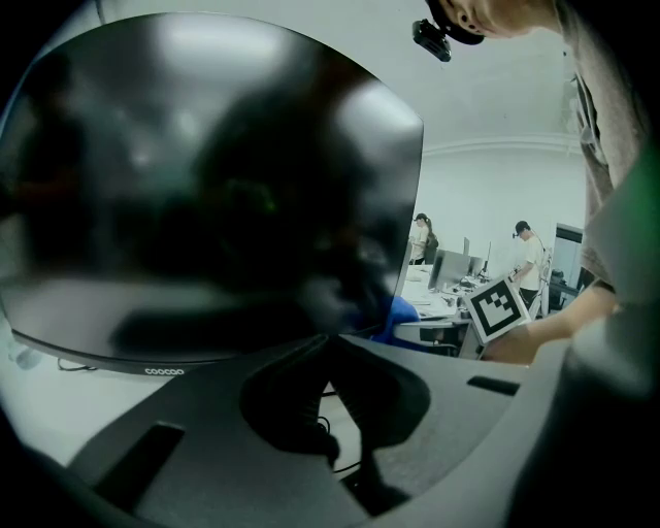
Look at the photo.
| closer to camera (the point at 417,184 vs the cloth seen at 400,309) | The point at 417,184. |
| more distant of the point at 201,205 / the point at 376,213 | The point at 376,213. |
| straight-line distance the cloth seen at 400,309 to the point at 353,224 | 18.8cm. |
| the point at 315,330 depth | 17.2cm. |
